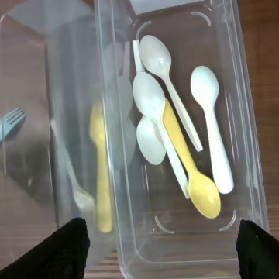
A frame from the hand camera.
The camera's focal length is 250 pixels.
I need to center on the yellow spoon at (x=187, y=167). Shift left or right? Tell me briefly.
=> Confirmed: right.
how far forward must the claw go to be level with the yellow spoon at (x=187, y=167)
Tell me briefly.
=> 190 mm ahead.
